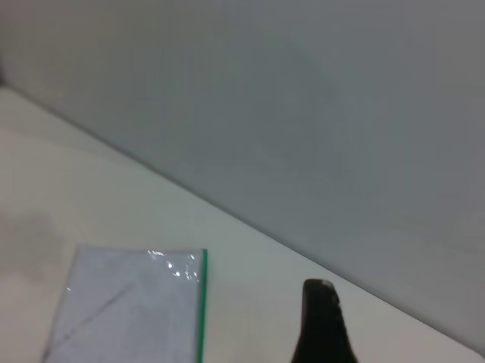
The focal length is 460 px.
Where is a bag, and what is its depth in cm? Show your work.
Position in the image: (129, 310)
Opposite edges: (59, 303), (203, 309)
Size in the image = √((203 − 59)² + (309 − 303)²) = 144 px
Actual size ≈ 23.1 cm
Distance = focal length × actual size ÷ size in the image = 460 × 23.1 ÷ 144 = 73.8 cm
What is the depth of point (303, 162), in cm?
70.6
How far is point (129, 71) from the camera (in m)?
0.788
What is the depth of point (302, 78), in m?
0.598
